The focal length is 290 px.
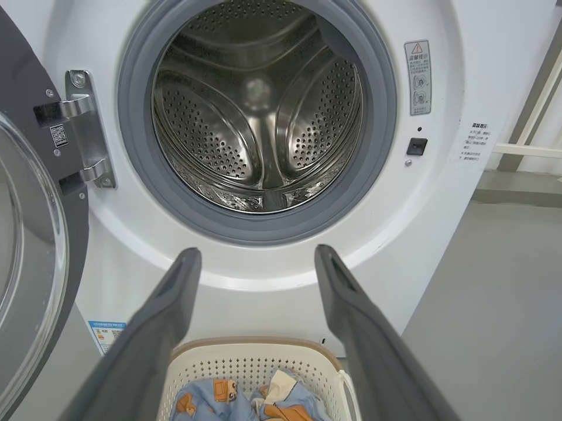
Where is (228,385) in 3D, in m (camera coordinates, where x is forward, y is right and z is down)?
(0.465, -0.085, 0.285)

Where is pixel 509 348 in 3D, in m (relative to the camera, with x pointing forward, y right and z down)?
(0.639, 0.500, 0.302)

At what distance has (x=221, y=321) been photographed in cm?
47.2

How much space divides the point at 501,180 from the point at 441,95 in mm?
1306

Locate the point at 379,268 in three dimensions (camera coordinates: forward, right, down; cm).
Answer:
(43.8, 14.6, 8.8)

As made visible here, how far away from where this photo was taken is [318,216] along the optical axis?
40.0 centimetres

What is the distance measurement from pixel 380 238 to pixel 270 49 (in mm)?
382

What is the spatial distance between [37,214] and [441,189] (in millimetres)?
424

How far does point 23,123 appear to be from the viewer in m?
0.213

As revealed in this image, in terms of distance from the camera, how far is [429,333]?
655mm

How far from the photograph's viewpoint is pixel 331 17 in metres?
0.274

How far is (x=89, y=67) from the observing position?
27.2cm

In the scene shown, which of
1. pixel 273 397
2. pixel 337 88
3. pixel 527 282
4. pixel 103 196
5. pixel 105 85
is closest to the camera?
pixel 105 85

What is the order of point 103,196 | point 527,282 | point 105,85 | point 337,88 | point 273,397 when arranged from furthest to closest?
1. point 527,282
2. point 337,88
3. point 273,397
4. point 103,196
5. point 105,85

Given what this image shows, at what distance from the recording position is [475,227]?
108.1 centimetres

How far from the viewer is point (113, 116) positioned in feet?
0.985

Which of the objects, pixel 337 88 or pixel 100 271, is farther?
pixel 337 88

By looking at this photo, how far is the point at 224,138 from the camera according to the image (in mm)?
645

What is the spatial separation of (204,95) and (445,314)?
75.0cm

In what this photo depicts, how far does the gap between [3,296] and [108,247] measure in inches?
6.29

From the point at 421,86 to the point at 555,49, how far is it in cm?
126.8

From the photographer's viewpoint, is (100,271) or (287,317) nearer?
(100,271)
